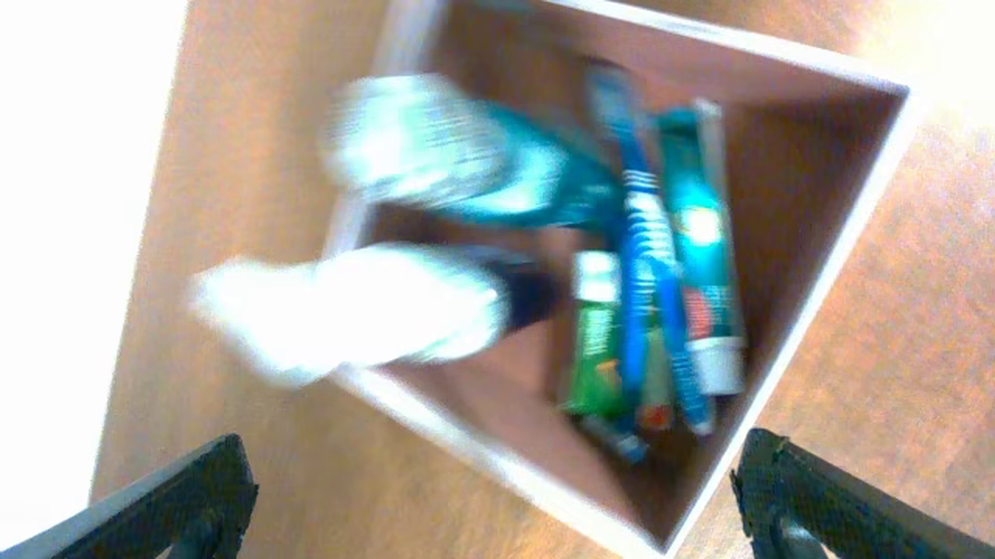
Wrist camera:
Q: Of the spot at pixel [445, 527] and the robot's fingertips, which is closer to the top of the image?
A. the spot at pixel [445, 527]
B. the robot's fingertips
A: B. the robot's fingertips
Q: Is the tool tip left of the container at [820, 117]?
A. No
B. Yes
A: B. Yes
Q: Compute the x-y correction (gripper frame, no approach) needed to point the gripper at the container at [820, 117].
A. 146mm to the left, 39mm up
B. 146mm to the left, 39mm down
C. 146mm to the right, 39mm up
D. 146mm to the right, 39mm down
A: C. 146mm to the right, 39mm up
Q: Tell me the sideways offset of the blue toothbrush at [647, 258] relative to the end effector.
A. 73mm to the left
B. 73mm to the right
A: B. 73mm to the right
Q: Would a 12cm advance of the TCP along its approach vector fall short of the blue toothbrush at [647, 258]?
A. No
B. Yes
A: B. Yes
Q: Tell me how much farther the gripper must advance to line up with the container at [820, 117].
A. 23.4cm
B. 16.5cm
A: B. 16.5cm
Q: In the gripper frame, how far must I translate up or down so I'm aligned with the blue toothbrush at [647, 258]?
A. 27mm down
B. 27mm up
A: A. 27mm down
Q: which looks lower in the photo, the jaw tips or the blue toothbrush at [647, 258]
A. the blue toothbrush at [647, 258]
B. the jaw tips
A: B. the jaw tips
